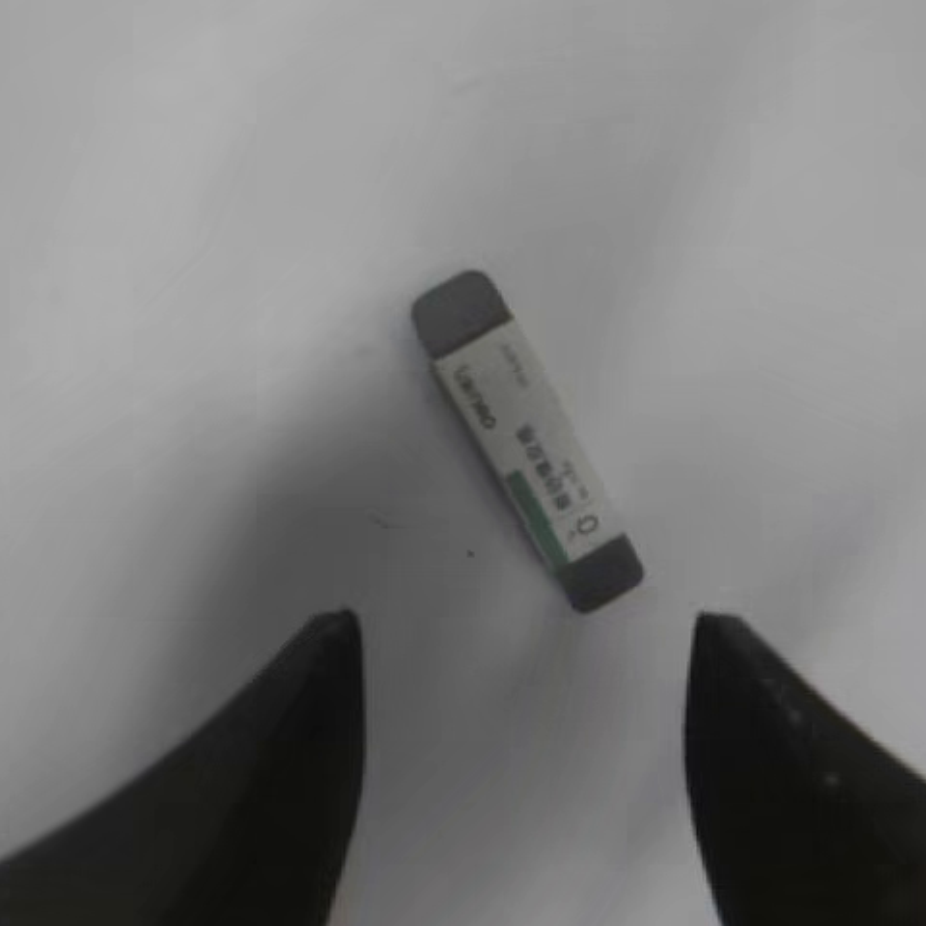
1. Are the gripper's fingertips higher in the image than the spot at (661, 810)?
yes
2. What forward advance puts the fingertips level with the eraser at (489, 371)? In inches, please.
2.2
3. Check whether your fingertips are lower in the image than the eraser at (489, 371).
yes
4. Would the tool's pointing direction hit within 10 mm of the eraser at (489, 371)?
no
